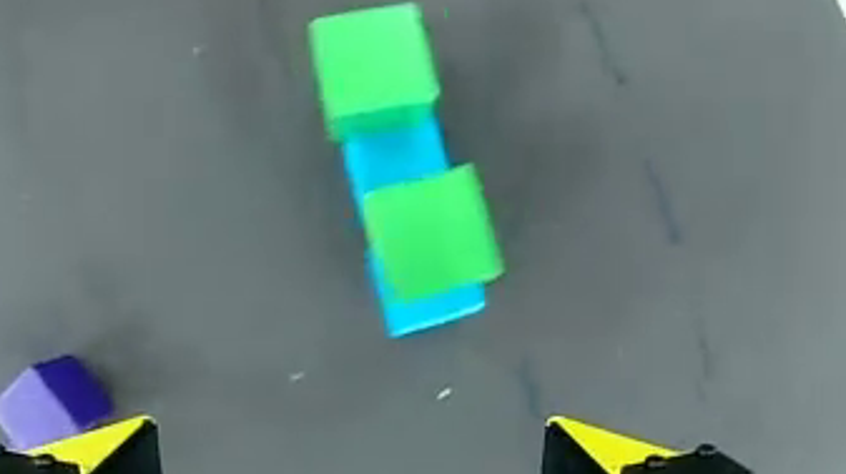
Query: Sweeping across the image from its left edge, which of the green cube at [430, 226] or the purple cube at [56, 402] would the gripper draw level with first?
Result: The purple cube.
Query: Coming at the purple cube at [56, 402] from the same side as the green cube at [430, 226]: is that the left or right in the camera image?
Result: Right.
